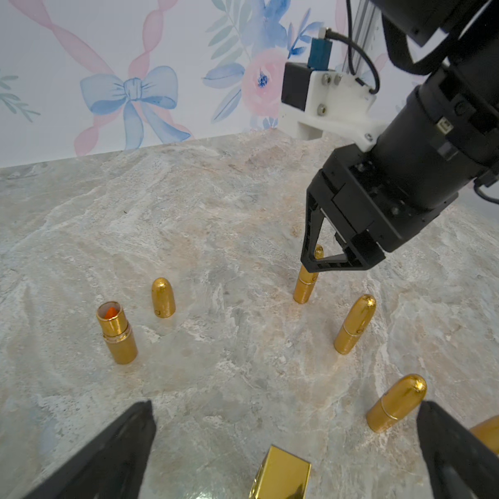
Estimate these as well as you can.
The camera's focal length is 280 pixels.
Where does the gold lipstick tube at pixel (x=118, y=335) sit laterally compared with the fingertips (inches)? left 4.9
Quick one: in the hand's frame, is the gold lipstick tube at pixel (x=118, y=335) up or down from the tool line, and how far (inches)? down 2.3
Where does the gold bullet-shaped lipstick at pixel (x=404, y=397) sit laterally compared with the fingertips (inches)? right 3.3
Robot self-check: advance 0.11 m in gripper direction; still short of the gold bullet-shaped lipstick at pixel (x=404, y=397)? no
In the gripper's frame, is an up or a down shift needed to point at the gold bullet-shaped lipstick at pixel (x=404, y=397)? down
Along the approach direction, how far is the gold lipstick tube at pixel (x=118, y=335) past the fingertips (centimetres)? 9.8
